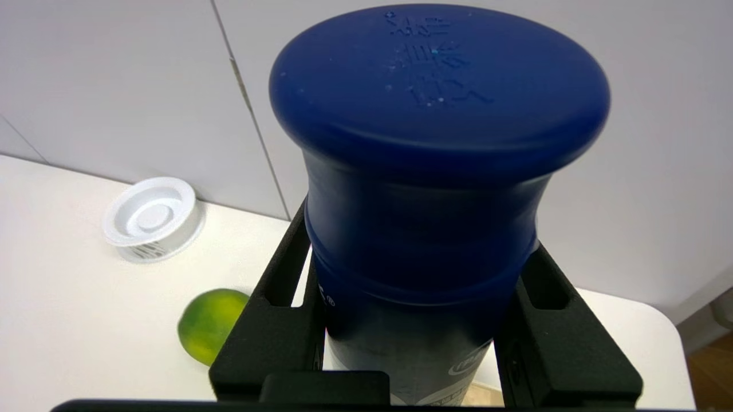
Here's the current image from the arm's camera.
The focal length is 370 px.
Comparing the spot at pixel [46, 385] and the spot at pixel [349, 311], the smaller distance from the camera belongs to the spot at pixel [349, 311].
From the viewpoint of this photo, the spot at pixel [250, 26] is 27 centimeters away.
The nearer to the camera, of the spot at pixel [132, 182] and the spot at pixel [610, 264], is the spot at pixel [610, 264].
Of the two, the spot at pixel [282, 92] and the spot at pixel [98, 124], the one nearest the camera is the spot at pixel [282, 92].
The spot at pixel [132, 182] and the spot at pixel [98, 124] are 10 centimeters apart.
